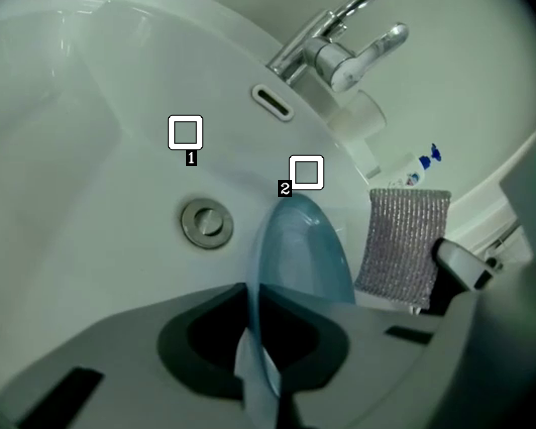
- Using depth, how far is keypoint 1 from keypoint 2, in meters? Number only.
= 0.171
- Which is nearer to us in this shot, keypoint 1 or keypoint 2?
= keypoint 1
